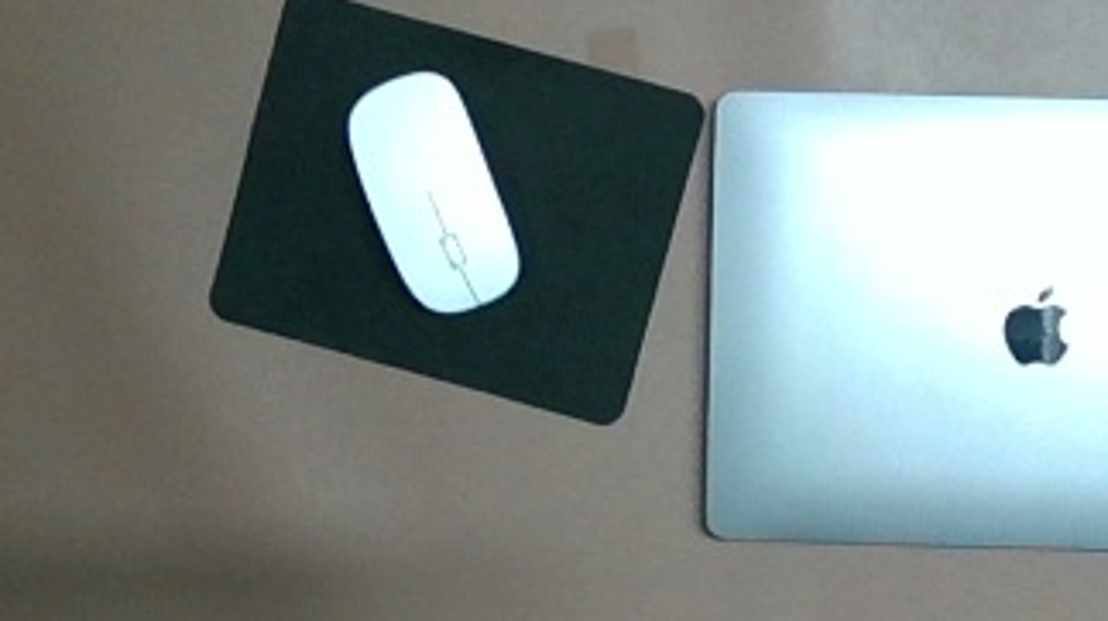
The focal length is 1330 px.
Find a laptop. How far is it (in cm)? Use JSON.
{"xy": [1017, 324], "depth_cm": 62.6}
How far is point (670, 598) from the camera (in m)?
0.645
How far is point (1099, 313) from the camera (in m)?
0.625
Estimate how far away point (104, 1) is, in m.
0.632
